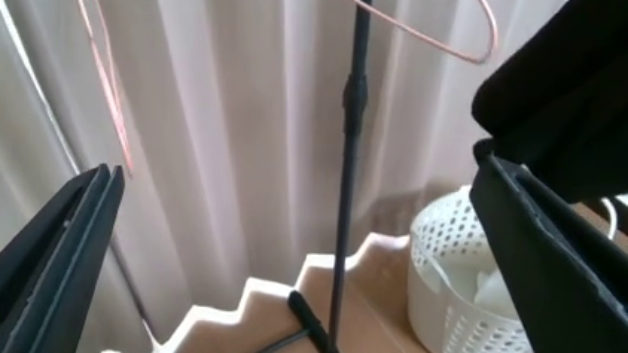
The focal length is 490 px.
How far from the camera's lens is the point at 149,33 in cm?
72.2

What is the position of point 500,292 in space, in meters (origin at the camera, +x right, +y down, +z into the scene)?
(0.427, 0.269, 1.171)

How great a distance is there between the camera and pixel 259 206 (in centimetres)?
115.0

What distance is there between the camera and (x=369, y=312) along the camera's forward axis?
1.361m

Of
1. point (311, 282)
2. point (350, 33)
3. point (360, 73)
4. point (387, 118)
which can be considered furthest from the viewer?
point (311, 282)

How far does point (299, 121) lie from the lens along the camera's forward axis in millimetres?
1024

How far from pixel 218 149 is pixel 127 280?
331 mm

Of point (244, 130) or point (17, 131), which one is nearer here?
point (17, 131)

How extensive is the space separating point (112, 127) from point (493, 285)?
932 mm

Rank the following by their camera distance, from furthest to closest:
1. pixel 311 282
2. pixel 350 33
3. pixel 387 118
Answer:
pixel 311 282
pixel 387 118
pixel 350 33

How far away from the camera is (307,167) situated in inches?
46.01

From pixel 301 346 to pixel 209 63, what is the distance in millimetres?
785

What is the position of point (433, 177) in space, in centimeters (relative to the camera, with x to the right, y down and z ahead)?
(33.0, 0.6, 141.9)

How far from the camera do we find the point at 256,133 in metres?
0.995

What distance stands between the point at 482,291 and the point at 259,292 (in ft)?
1.930

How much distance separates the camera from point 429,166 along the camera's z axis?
4.472 ft

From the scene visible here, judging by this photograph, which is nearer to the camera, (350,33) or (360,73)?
(360,73)

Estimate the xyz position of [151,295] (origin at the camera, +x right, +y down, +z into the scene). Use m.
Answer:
(-0.367, 0.268, 1.065)

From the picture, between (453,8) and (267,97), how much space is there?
1.351 feet

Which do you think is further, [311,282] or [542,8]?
[311,282]

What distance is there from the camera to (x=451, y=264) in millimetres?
1403

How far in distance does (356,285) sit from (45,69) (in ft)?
3.374

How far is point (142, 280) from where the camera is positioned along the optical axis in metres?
1.008
